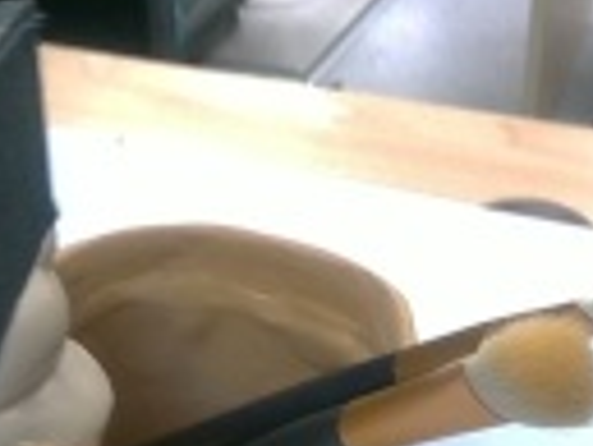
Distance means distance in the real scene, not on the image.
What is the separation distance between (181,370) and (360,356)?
0.137 ft

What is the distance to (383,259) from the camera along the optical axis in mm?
317

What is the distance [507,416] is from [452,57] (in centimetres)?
187.9

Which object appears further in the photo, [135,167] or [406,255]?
[135,167]

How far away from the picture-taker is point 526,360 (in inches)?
4.93

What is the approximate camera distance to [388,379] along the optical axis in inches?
5.89

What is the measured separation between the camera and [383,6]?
7.148ft

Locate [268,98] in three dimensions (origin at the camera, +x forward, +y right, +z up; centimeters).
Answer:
(44.7, -1.2, 5.6)

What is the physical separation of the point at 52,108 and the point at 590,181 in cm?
22.7

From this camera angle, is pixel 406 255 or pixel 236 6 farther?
pixel 236 6

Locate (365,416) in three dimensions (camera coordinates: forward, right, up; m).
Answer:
(0.149, 0.010, -0.027)

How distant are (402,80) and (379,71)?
0.054 meters

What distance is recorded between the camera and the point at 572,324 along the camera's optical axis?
0.402 feet

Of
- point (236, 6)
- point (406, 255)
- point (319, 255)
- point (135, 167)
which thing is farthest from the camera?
point (236, 6)

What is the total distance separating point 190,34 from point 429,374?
5.835ft

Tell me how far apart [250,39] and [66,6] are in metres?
0.637

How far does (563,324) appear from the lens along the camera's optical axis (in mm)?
124

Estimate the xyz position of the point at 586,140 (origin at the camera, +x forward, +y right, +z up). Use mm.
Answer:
(404, 117, 34)

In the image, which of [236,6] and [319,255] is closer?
[319,255]

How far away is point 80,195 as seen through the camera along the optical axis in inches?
13.83

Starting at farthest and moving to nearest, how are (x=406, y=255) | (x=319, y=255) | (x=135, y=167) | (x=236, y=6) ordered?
1. (x=236, y=6)
2. (x=135, y=167)
3. (x=406, y=255)
4. (x=319, y=255)

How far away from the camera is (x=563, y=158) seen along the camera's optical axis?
391mm

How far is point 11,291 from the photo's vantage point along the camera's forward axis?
0.097 metres
